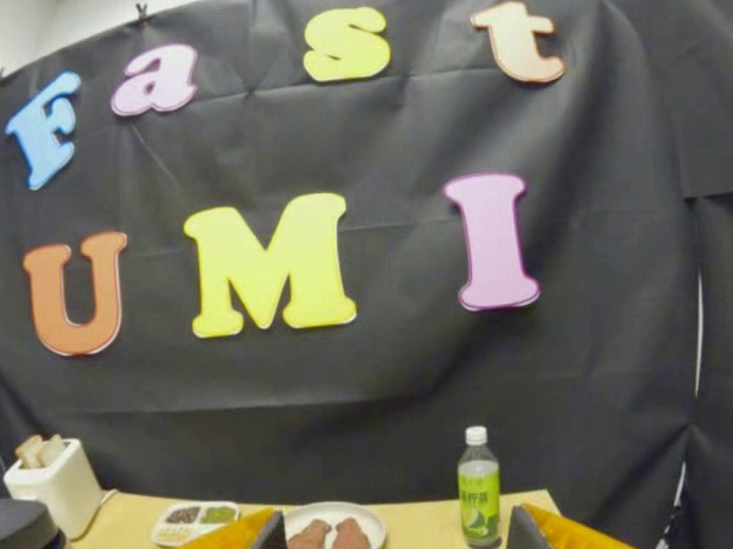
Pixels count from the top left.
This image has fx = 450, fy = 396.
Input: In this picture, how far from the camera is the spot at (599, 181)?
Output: Somewhere near 87.4 centimetres.
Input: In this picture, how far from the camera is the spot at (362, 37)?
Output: Somewhere near 95.9 centimetres.
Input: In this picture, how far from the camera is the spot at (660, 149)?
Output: Somewhere near 84.7 centimetres.
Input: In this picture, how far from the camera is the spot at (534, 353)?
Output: Somewhere near 85.8 centimetres.
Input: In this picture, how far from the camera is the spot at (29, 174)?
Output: Somewhere near 89.1 centimetres.
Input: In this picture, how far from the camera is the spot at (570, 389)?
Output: Somewhere near 83.8 centimetres.
